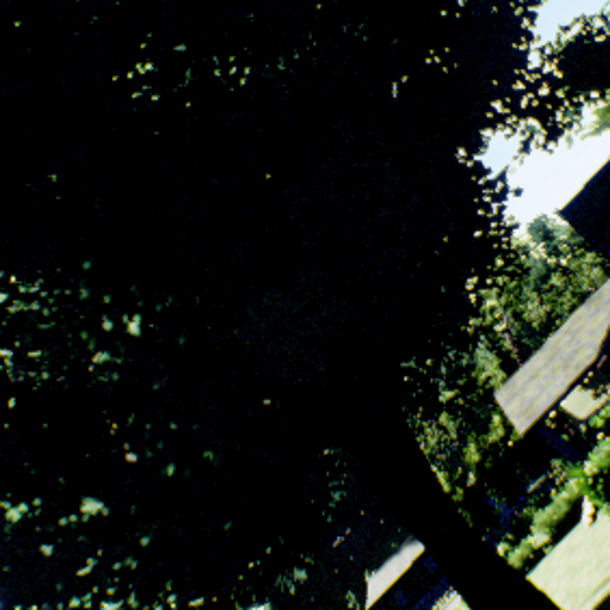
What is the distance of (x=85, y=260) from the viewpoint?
10122mm

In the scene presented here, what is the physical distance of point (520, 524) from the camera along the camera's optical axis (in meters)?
47.7

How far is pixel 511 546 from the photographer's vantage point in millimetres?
46675

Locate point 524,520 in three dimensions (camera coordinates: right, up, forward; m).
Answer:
(14.86, -14.03, 47.29)

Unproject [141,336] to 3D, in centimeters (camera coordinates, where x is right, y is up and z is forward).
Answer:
(-244, -39, 1119)

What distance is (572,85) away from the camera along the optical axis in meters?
21.2

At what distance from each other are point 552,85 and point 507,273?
668cm

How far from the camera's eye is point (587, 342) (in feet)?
96.0

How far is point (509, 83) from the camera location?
65.1ft

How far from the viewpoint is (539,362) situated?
32297mm

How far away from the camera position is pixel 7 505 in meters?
14.1

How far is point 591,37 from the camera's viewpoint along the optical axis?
19518 mm

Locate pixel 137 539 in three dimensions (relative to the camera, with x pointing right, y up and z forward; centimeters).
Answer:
(-248, -349, 1168)
